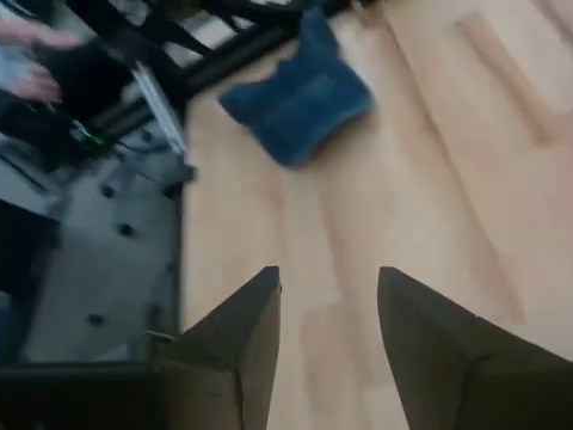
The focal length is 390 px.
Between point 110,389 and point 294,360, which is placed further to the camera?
point 294,360

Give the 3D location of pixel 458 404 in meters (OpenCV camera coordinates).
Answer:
(0.029, 0.032, 0.064)

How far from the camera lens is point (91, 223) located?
7.573 ft

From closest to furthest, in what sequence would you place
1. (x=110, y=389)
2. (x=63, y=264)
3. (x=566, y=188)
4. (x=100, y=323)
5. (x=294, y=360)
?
(x=110, y=389), (x=566, y=188), (x=294, y=360), (x=100, y=323), (x=63, y=264)

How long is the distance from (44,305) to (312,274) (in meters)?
2.288

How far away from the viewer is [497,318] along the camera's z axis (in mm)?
293

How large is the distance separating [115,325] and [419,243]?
178.3 cm

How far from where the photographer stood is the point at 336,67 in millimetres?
461

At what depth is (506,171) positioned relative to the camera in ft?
1.114

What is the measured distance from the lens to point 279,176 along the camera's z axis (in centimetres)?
47.8

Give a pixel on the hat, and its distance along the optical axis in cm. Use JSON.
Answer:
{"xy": [299, 102], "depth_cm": 44.7}

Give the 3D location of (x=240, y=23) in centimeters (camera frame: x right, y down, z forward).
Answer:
(-7.7, -32.4, 65.8)

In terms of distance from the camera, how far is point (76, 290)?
2078mm

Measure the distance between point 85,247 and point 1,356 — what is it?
3.605 ft

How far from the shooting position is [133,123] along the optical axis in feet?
2.304

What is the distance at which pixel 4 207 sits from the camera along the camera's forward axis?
2265 millimetres

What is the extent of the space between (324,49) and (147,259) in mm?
1654

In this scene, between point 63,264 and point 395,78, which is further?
point 63,264
